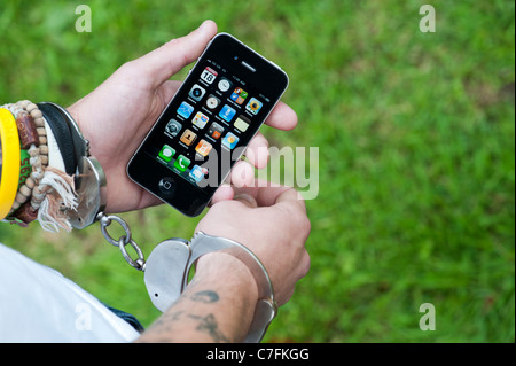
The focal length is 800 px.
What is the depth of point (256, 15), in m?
0.784
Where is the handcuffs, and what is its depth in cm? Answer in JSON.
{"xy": [164, 254], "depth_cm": 49.3}
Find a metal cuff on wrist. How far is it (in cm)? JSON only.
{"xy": [181, 263], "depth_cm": 49.1}
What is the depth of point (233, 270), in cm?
45.7
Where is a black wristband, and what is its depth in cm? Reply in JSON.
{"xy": [61, 135], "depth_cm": 54.4}
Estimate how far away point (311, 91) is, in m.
0.753
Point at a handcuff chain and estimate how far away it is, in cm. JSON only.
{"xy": [122, 240], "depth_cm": 51.4}
